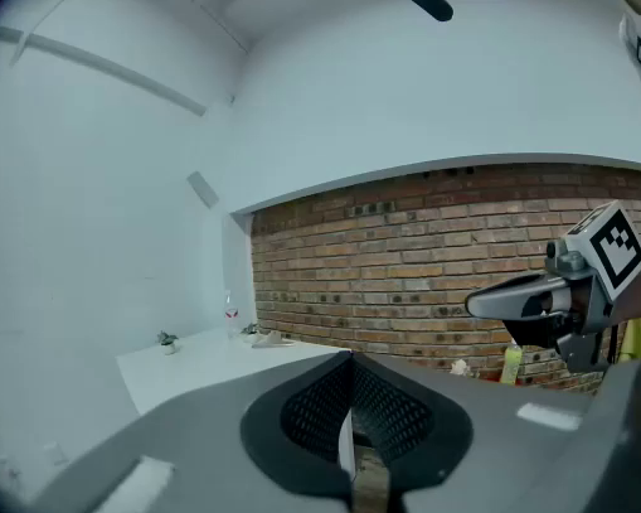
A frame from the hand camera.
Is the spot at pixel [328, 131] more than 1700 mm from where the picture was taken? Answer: No.
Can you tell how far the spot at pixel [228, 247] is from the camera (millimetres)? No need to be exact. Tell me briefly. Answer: 1082 mm.
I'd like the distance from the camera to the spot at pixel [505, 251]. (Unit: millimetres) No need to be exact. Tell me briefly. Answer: 537 mm.
